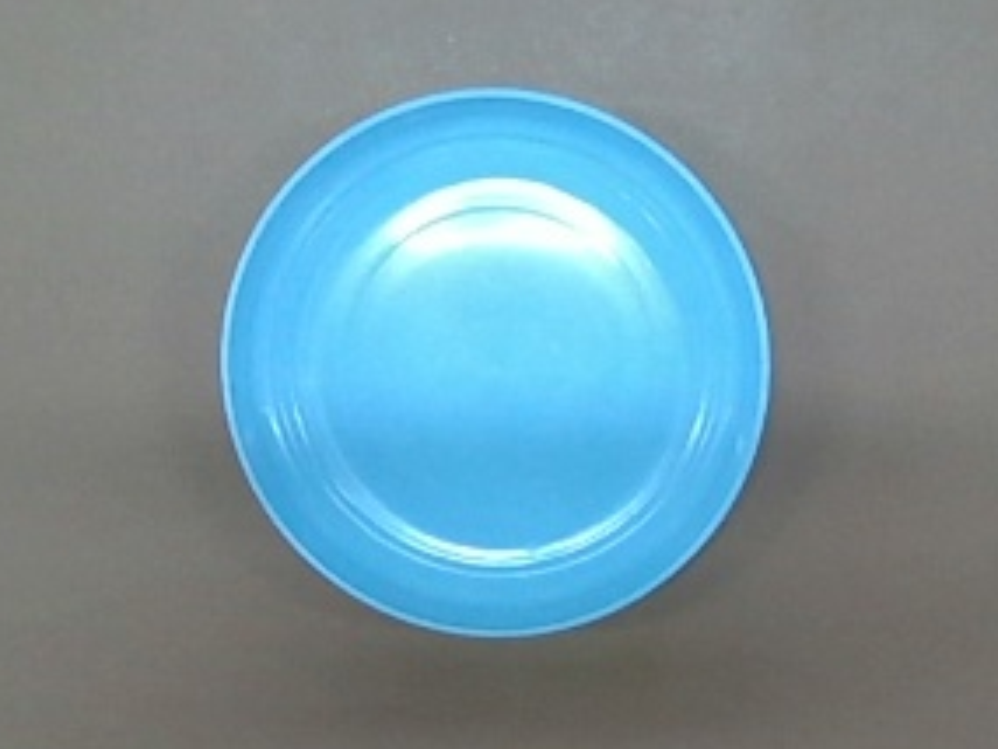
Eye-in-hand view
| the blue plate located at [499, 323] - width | 197 mm |
